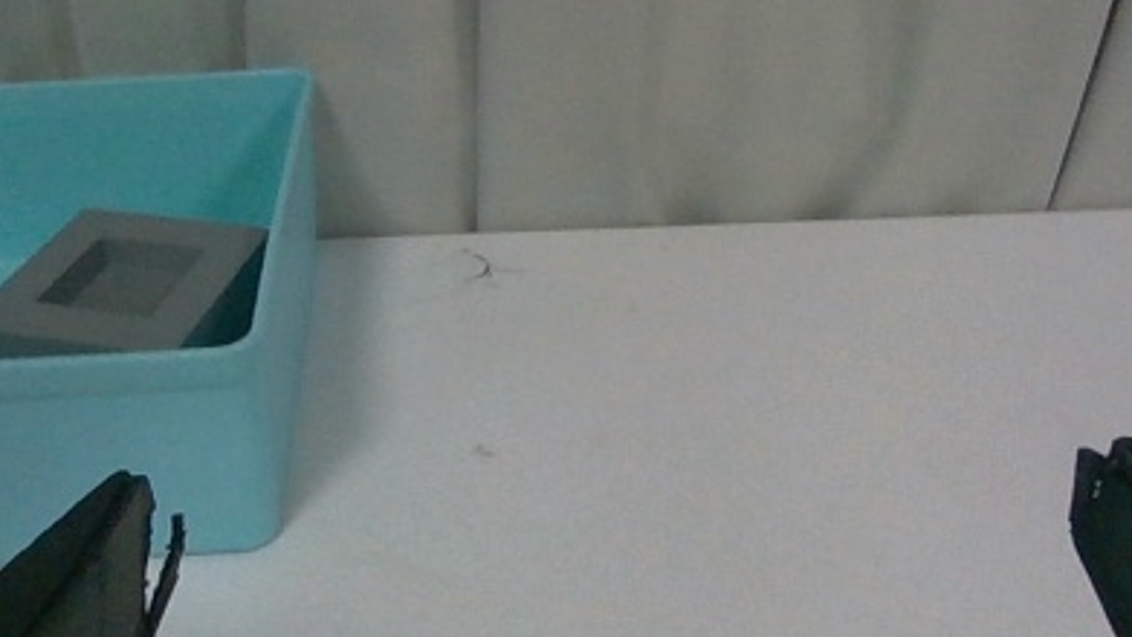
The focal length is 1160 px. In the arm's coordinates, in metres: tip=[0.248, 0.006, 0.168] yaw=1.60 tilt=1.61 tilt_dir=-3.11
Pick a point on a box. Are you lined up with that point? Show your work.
Box: at (233, 386)
Going straight down, the gripper lands: below the picture
Offset right in the picture: about -0.097 m
Offset up in the picture: about 0.238 m
Picture right, in the arm's axes = (cos(yaw), sin(yaw)) = (cos(1.60), sin(1.60)) = (-0.029, 1.000)
Picture up, in the arm's axes = (-sin(yaw), cos(yaw)) = (-1.000, -0.029)
Move = offset right * picture right + offset up * picture up = -0.097 * (-0.029, 1.000) + 0.238 * (-1.000, -0.029) = (-0.235, -0.104) m
Goal = tip + move = (0.248, 0.006) + (-0.235, -0.104) = (0.013, -0.098) m
Distance to move = sqrt((-0.235)^2 + (-0.104)^2) = 0.257 m
Lined up (within 0.02 m)? 0.257 >= 0.02, so no
